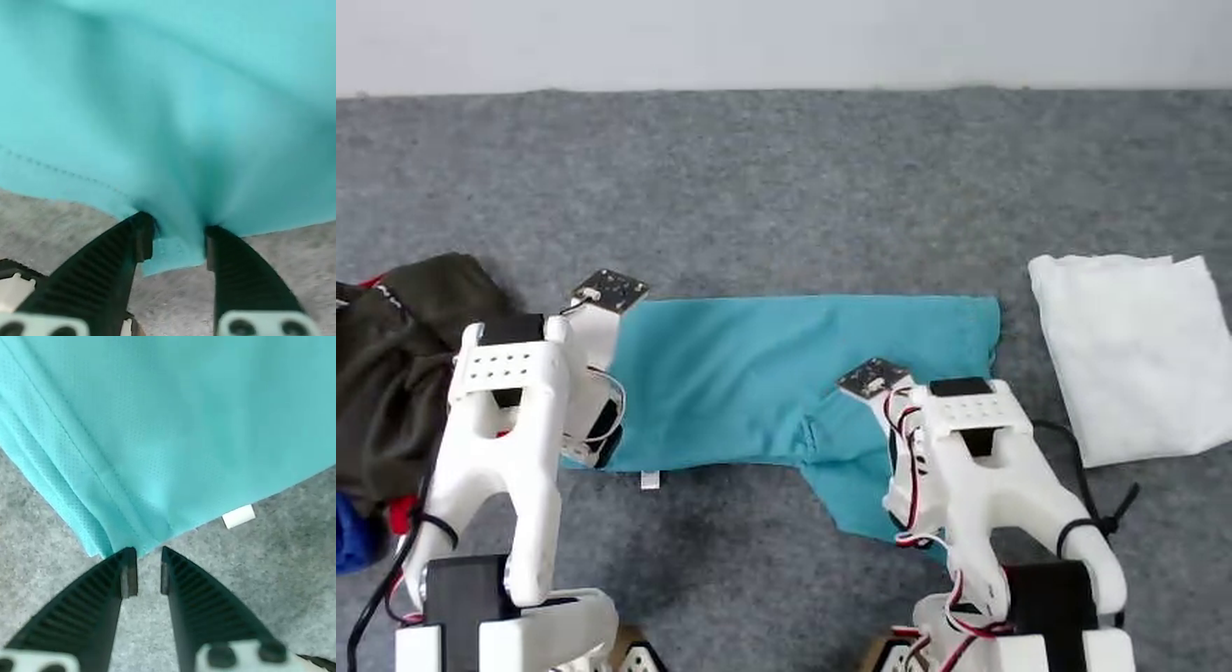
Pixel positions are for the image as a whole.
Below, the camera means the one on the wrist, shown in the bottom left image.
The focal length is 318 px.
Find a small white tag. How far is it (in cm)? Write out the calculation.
Position in the image: (239, 516)
Opposite edges: (224, 522), (253, 510)
Size in the image = √((253 − 224)² + (522 − 510)²) = 31 px
Actual size ≈ 1.4 cm
Depth = focal length × actual size / size in the image = 318 × 1.4 / 31 = 14.4 cm
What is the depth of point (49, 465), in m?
0.127
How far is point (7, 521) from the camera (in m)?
0.138
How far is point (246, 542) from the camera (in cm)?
15.6
